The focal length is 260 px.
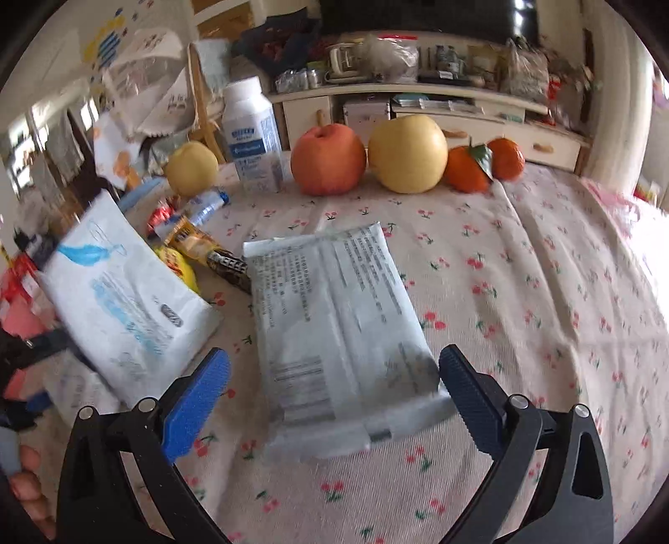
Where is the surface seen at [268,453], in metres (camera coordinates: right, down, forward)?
(-0.035, 0.090, 0.106)

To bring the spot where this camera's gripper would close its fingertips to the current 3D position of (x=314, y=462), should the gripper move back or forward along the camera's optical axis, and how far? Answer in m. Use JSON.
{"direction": "back", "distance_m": 0.028}

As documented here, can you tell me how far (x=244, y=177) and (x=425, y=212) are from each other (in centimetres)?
19.8

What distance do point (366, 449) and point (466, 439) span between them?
0.05 meters

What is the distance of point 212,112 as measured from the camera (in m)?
1.07

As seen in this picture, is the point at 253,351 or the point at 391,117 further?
the point at 391,117

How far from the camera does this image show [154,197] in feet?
1.20

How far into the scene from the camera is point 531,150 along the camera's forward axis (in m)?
0.94

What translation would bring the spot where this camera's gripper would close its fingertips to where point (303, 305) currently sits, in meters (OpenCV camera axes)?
(-0.018, -0.022, 0.004)

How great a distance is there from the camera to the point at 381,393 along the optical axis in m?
0.10

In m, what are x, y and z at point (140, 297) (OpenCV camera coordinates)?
(-0.129, 0.014, 0.132)

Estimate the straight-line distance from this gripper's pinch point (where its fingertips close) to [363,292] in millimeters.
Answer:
31

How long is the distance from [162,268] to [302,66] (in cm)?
138.2

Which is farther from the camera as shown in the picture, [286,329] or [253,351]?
[253,351]

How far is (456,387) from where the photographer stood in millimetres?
88

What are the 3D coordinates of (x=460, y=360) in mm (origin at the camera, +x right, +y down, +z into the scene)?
(49, 33, 89)

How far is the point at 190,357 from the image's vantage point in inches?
5.82

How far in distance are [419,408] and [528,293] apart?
0.12 metres

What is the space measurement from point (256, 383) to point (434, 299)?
120mm

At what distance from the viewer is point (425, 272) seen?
0.562 ft

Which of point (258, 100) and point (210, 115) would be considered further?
point (210, 115)

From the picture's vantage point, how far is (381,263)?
0.14 metres

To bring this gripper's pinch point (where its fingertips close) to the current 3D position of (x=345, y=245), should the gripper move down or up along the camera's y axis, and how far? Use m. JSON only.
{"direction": "up", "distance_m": 0.055}

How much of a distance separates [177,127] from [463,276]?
1.51 metres

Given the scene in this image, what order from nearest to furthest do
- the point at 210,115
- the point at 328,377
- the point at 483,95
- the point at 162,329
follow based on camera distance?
the point at 328,377 < the point at 162,329 < the point at 483,95 < the point at 210,115

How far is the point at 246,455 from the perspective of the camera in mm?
105

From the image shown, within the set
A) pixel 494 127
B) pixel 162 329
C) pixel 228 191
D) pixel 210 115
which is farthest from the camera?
pixel 210 115
